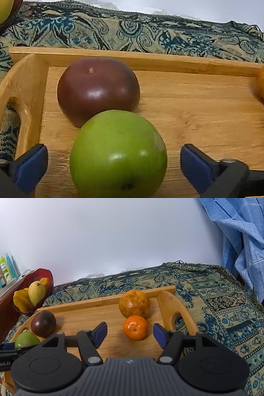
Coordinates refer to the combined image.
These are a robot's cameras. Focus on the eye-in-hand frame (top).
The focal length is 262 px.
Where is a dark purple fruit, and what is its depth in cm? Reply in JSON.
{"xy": [97, 91], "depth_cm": 18.7}
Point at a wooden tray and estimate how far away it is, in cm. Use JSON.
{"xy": [203, 108], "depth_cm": 24.7}
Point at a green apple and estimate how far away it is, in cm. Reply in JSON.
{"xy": [118, 170], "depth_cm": 11.9}
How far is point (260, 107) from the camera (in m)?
0.260
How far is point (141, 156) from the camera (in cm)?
12.2
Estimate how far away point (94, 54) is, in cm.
26.6
